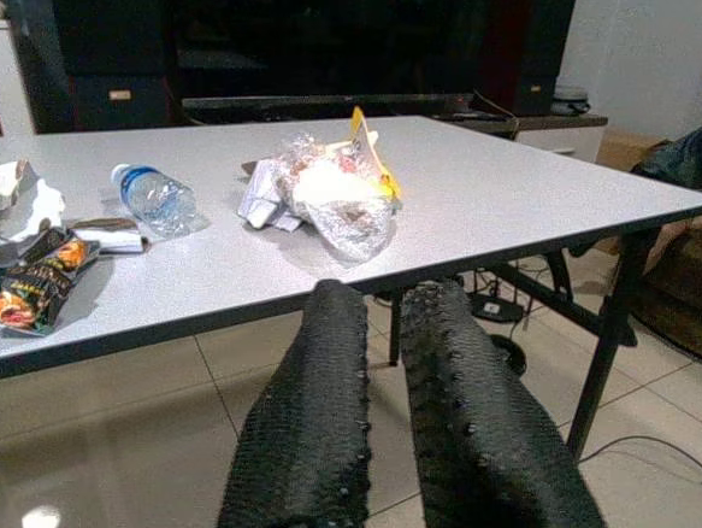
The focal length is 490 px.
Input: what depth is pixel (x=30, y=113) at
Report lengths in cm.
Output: approximately 114 centimeters
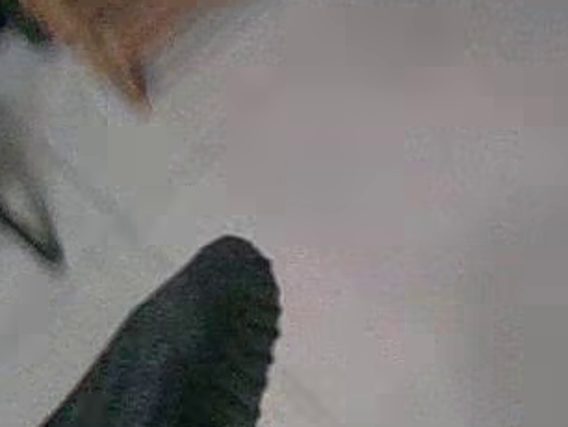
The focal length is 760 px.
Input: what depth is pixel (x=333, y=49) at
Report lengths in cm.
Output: approximately 88 centimeters
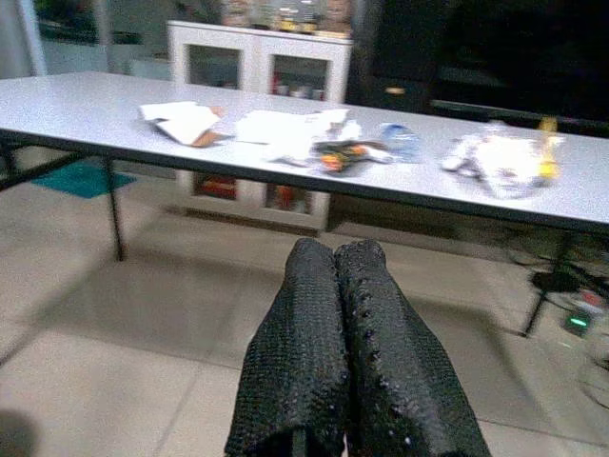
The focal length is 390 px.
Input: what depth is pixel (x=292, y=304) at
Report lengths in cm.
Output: approximately 7 centimeters
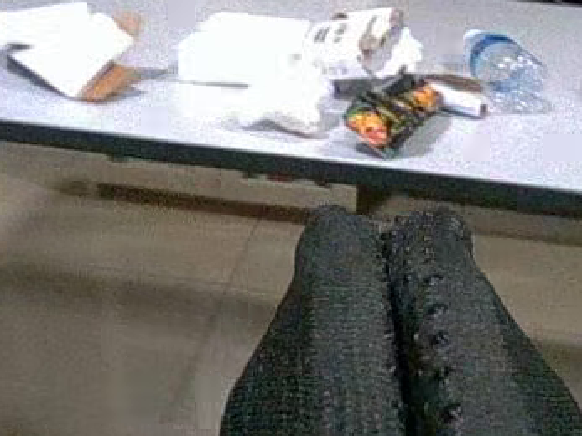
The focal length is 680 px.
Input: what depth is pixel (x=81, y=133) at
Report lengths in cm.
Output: approximately 50 centimeters
